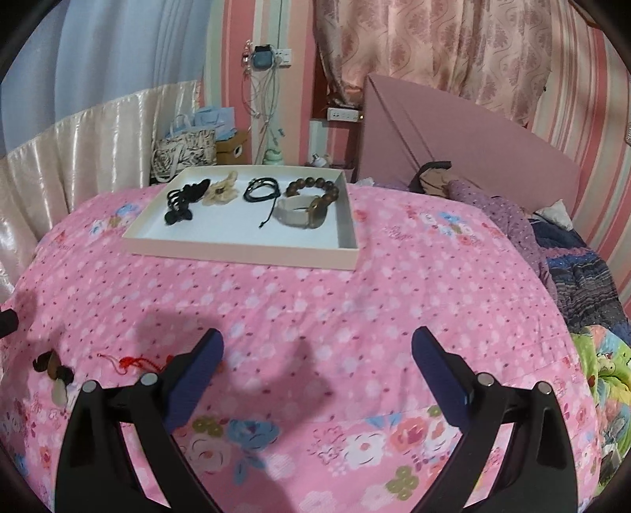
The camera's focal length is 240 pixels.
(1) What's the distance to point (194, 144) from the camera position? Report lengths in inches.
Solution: 27.3
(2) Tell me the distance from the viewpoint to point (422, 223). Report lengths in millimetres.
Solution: 370
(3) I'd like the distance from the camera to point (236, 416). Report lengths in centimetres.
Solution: 15.9
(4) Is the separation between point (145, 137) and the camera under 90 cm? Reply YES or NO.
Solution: YES
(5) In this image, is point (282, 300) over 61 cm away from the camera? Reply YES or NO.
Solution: NO
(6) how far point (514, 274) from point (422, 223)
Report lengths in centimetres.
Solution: 18.8
